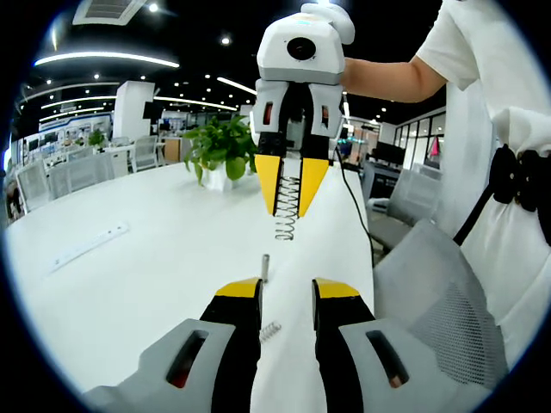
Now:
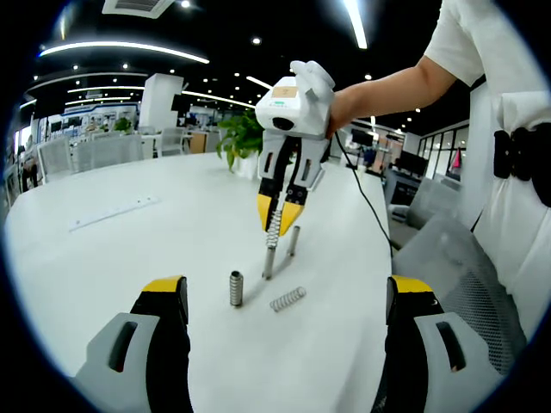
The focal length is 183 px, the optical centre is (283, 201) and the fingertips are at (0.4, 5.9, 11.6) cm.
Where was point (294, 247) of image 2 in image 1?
[266, 275]
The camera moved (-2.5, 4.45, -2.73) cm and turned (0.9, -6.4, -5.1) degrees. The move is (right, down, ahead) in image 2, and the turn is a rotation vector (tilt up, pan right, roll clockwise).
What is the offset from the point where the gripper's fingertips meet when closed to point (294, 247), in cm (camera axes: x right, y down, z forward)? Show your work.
Same point in image 1: (266, 275)
Lens distortion: too large to triangulate
Depth by eye: about 32.4 cm
Right of the camera: about 2.1 cm
Down from the camera: about 8.2 cm
From the fingertips = (right, down, depth) - fingertips = (2.1, 8.2, 32.4) - (0.4, 5.9, 11.6) = (1.7, 2.3, 20.8) cm
Between the fingers? no
